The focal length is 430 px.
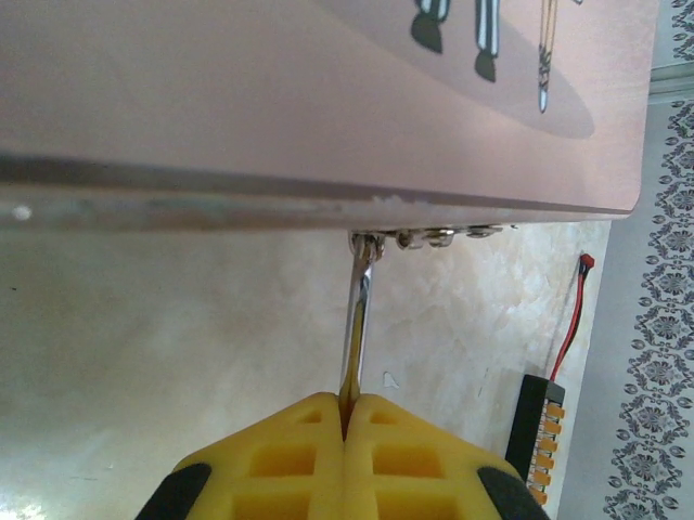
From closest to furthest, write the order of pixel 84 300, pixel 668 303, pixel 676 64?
pixel 84 300 → pixel 668 303 → pixel 676 64

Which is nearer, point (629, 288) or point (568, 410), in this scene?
point (568, 410)

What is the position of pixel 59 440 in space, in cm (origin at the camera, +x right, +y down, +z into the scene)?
(-6.6, 4.2, 9.9)

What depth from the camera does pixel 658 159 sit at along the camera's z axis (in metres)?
0.612

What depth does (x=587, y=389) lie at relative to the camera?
1.914 ft

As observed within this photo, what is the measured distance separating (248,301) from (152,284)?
3.2cm

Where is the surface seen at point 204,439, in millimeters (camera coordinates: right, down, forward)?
(-41, 54, 129)

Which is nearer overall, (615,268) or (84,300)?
(84,300)

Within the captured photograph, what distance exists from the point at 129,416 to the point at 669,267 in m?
0.677

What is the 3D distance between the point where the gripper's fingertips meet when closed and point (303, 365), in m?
0.066

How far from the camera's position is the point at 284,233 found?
0.472 ft

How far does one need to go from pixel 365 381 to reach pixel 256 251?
0.279 ft

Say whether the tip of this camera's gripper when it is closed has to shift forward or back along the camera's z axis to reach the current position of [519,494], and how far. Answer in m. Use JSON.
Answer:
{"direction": "back", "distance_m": 0.036}

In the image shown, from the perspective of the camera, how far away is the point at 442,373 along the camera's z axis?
24.2 centimetres

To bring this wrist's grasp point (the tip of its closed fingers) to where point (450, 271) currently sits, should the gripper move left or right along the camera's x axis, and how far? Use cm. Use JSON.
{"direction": "right", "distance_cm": 6.0}

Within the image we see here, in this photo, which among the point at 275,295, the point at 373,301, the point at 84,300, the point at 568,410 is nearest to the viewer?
the point at 84,300

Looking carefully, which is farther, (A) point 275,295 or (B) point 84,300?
(A) point 275,295

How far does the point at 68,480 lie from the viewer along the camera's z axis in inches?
4.01

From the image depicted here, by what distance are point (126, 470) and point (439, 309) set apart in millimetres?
166

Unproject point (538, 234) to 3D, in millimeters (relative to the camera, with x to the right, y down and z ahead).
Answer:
(160, -23, 342)

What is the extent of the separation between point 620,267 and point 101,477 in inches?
26.66

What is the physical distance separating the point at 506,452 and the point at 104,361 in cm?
32.9

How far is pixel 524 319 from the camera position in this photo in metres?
0.336

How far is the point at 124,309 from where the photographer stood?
10.7 centimetres

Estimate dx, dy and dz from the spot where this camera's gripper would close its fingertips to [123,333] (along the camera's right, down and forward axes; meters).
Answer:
(-0.056, -0.017, 0.014)

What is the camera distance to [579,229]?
0.439m

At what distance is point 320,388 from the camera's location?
6.53 inches
